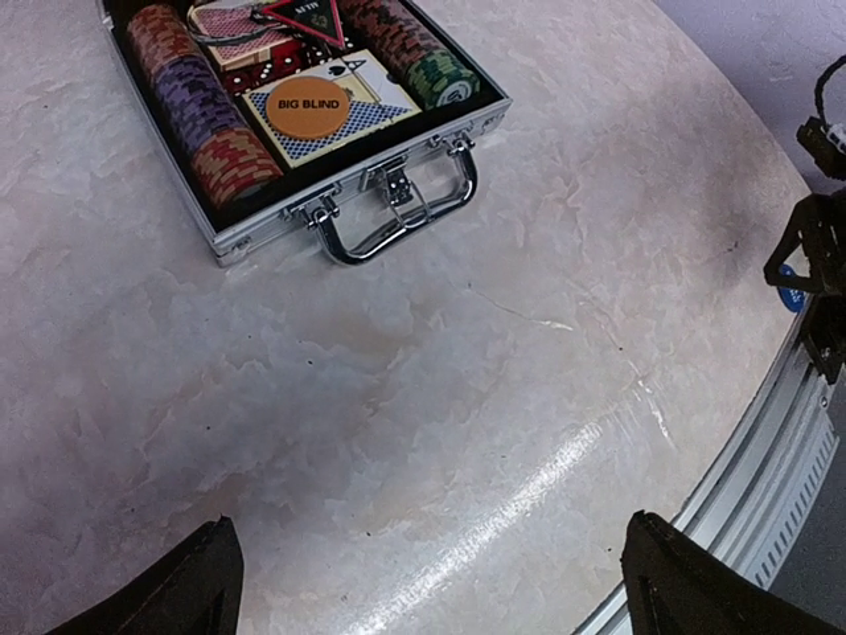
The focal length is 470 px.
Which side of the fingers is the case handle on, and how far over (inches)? 0.4 inches to the left, more or less.
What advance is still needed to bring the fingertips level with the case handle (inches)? Around 7.3 inches forward.
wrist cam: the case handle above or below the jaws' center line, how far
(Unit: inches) Estimate: 0.9 inches up.
